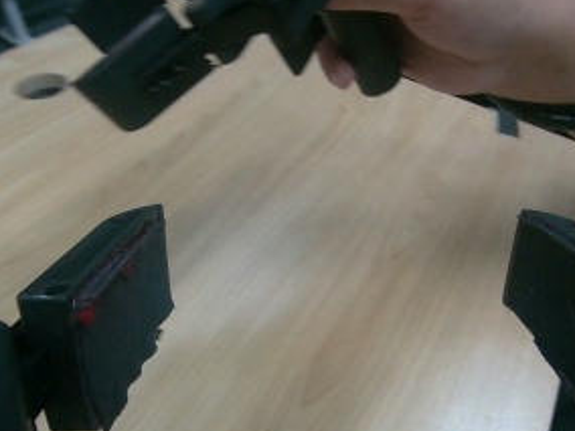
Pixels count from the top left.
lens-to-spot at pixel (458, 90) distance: 21 cm
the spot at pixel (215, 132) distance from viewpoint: 42 cm
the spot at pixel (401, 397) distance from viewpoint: 26 cm
